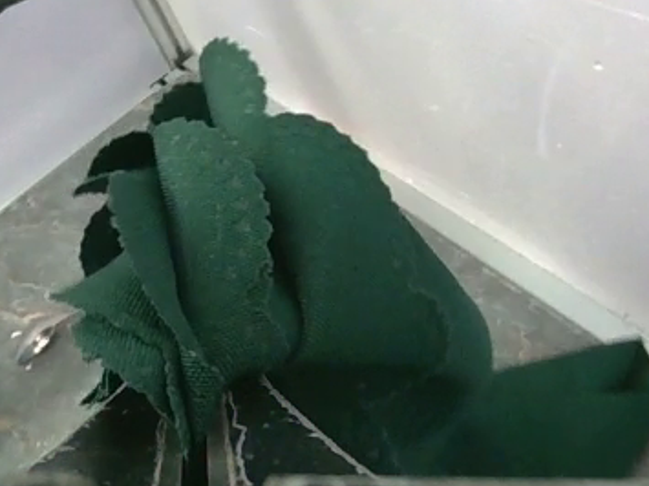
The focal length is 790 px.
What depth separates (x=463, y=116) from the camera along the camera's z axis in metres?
0.553

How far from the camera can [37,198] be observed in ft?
2.733

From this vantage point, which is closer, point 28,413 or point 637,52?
point 637,52

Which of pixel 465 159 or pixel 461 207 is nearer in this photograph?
pixel 465 159

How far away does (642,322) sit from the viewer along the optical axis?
21.43 inches

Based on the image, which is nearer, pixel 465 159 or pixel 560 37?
pixel 560 37

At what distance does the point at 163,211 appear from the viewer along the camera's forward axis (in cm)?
12.1

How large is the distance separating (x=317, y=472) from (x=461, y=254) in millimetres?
550

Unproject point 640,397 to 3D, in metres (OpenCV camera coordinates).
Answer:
(0.188, 0.093, 0.508)

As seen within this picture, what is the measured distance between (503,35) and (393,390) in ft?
1.166

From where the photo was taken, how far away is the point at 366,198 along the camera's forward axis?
0.136m

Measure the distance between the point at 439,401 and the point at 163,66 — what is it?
34.73 inches

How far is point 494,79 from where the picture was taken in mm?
497

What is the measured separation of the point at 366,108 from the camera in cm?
66.9

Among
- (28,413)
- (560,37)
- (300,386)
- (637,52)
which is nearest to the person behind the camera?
(300,386)

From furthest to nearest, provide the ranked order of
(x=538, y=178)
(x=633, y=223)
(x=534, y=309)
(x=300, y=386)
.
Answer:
(x=534, y=309)
(x=538, y=178)
(x=633, y=223)
(x=300, y=386)

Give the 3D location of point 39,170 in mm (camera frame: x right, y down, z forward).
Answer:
(-334, -85, 888)

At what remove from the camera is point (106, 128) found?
0.906 meters

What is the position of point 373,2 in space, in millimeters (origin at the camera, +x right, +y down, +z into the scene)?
(31, -162, 543)

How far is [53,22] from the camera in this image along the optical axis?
86.2 cm

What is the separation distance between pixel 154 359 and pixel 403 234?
0.175 ft

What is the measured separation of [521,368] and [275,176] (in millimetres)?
439

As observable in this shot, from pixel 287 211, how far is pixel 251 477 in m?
0.060
